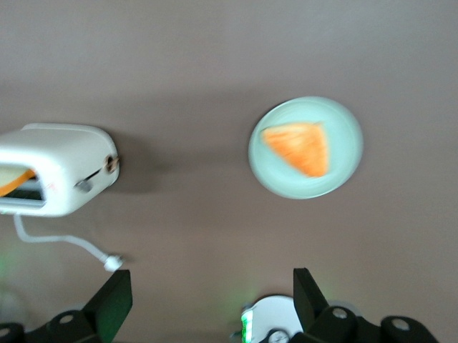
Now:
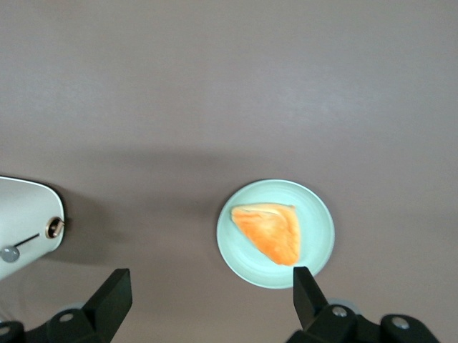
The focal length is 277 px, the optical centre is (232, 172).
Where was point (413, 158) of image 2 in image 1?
[442, 60]
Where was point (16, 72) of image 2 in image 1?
[47, 25]
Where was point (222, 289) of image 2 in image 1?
[259, 204]
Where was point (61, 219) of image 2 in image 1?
[114, 157]
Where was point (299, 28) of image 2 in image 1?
out of view
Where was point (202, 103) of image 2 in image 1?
[224, 31]
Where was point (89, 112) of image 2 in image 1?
[119, 55]
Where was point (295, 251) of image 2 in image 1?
[324, 163]
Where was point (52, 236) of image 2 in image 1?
[110, 171]
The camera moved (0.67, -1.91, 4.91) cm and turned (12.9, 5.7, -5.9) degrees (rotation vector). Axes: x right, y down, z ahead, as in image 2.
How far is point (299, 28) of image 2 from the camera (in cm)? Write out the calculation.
Same point in image 1: out of view, so can't triangulate
Depth ≈ 44.4 cm
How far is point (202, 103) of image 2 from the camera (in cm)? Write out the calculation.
Same point in image 1: (224, 31)
Lens distortion: small
Corrected for the turn = (224, 31) rotated by (-12.9, -5.7, 5.9) degrees = (208, 101)
Parallax in x = 208 - 202 = 6 px, too small to triangulate
Depth ≈ 47.5 cm
